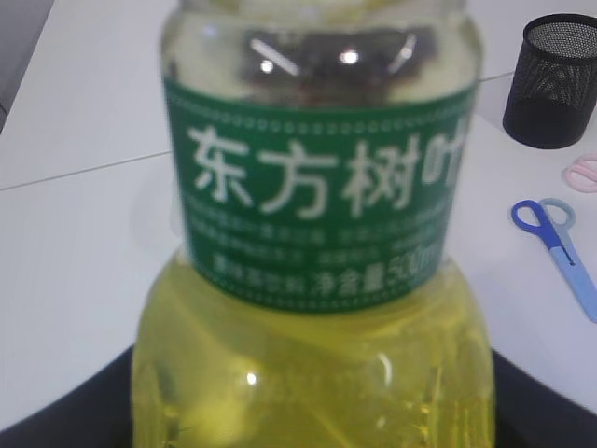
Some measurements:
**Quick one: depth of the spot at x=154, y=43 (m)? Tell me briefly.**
The depth of the spot at x=154, y=43 is 0.747 meters.

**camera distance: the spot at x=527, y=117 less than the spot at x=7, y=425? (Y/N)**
N

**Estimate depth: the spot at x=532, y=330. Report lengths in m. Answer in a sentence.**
Judging by eye, the spot at x=532, y=330 is 0.349 meters from the camera.

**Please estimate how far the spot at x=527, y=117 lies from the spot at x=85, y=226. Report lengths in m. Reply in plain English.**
Straight-line distance, the spot at x=527, y=117 to the spot at x=85, y=226: 0.468 meters.

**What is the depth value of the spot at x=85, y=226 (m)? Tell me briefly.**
The spot at x=85, y=226 sits 0.487 meters from the camera.

